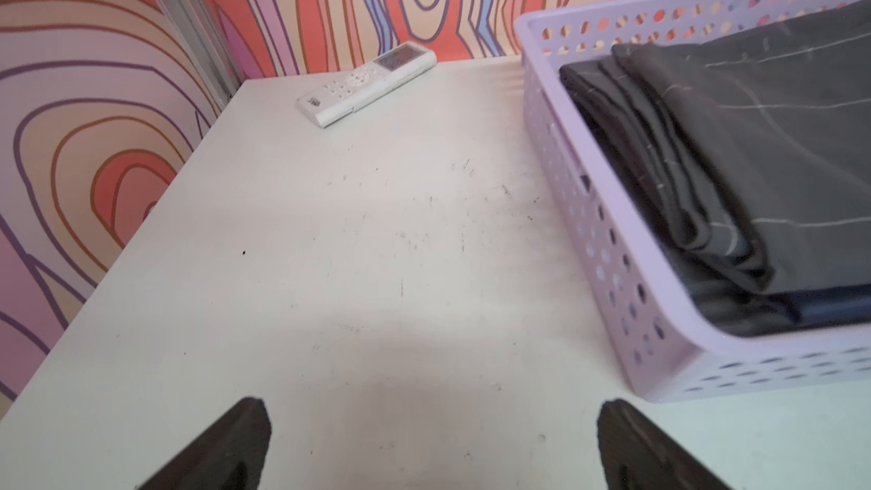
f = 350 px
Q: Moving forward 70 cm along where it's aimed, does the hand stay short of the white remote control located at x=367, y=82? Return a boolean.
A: false
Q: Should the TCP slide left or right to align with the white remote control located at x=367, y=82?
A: left
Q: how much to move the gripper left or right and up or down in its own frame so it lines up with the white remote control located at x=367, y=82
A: left 6.5 cm and up 4.4 cm
